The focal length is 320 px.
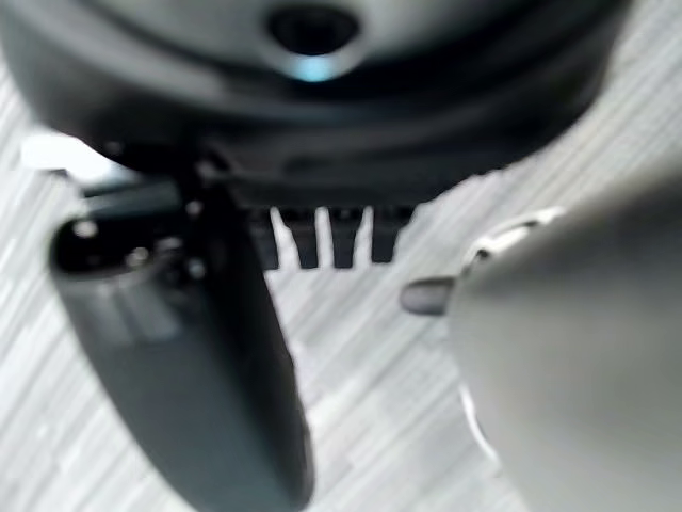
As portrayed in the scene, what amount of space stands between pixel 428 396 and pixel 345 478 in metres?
0.248

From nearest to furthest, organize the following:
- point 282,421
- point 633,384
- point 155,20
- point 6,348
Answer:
point 155,20, point 282,421, point 633,384, point 6,348

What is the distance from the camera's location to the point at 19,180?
0.725 m

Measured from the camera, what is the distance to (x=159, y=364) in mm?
59

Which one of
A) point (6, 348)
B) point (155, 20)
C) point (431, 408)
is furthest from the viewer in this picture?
point (6, 348)

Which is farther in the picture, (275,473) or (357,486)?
(357,486)

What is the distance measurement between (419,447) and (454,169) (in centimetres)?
65.1

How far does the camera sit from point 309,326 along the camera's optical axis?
0.638m

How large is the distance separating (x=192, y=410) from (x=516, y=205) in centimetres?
59.4

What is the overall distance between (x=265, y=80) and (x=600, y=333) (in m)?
0.148

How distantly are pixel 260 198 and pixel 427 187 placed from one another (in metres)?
0.037

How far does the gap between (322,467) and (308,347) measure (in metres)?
0.250

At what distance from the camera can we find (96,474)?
0.757 m

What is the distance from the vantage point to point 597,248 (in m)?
0.138

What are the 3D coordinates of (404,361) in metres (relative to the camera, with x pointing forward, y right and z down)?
(0.589, 0.118, 0.172)

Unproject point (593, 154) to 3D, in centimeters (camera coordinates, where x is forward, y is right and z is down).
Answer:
(51.9, 40.9, -18.3)

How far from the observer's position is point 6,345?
79.8cm

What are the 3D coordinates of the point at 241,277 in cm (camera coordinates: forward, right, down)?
(6.5, -2.0, 0.2)

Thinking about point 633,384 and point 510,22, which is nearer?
point 510,22

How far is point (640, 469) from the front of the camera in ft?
0.356

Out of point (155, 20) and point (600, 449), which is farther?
point (600, 449)

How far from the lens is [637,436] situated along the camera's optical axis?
0.361 feet

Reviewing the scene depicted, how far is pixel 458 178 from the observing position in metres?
0.068
